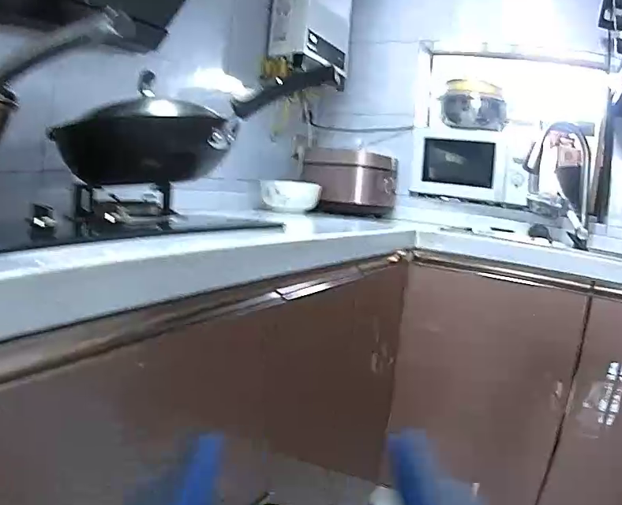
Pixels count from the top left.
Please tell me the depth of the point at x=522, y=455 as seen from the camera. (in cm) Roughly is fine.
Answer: 106cm
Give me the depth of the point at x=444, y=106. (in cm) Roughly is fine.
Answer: 163cm
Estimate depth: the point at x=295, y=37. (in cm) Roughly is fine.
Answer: 142cm
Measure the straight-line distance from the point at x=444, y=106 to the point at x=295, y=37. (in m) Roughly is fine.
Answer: 0.57m
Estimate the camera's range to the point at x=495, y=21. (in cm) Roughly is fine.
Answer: 155cm
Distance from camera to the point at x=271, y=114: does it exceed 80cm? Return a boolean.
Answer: true
